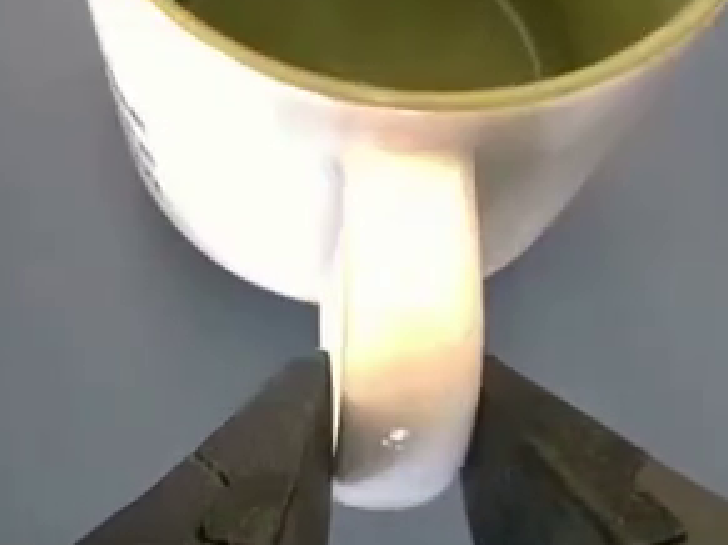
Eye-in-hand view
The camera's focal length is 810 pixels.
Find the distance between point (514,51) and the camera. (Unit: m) 0.174 meters
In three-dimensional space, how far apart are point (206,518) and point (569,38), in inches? 5.1 inches
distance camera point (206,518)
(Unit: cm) 6.3 centimeters
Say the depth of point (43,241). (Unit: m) 0.175 meters
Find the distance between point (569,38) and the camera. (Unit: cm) 16.2 centimeters
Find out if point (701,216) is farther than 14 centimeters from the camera yes
